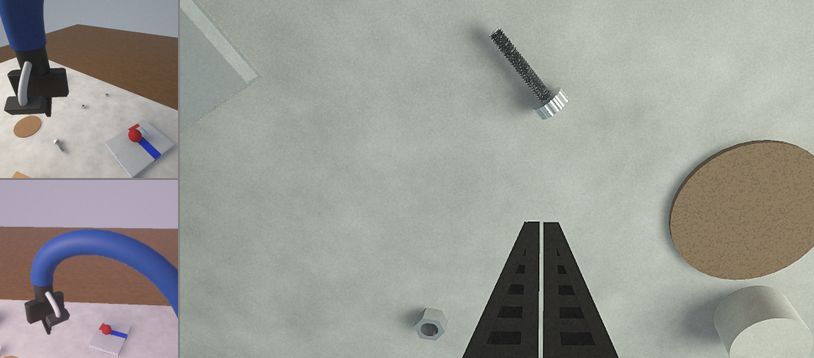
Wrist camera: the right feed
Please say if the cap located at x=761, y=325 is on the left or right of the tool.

right

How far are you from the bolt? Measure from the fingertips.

126 millimetres

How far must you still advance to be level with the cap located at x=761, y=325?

103 millimetres

